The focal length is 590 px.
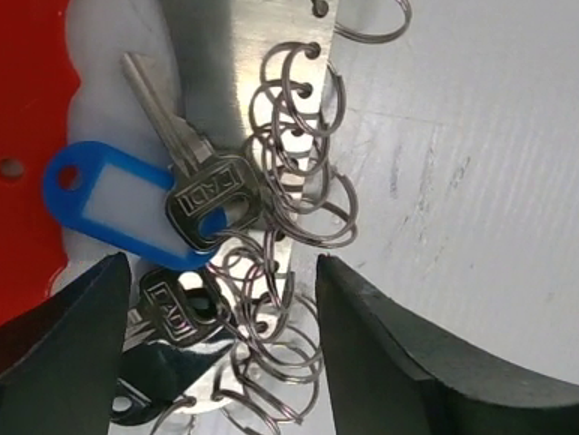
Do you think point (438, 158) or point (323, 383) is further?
point (323, 383)

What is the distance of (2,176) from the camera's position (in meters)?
0.131

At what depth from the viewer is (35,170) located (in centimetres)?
13.3

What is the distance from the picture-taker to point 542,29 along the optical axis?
164 millimetres

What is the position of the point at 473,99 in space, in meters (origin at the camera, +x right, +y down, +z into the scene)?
(0.050, -0.033, 0.167)

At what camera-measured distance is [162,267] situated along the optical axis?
6.06 inches

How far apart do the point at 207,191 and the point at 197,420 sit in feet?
0.263

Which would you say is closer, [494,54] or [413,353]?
[413,353]

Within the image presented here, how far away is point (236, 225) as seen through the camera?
15.3 cm

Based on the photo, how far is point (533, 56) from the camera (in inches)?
6.58

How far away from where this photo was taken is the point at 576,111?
0.179m

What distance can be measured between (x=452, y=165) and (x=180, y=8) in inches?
3.50

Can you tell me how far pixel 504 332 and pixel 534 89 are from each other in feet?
0.272

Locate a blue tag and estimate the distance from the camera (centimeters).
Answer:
(104, 204), 13.7 centimeters

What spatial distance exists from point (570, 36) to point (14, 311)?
16.7cm

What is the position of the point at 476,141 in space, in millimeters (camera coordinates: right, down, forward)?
(53, -22, 173)

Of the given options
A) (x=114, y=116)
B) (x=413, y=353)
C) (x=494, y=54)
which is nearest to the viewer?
(x=413, y=353)

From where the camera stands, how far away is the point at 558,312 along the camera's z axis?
0.211m
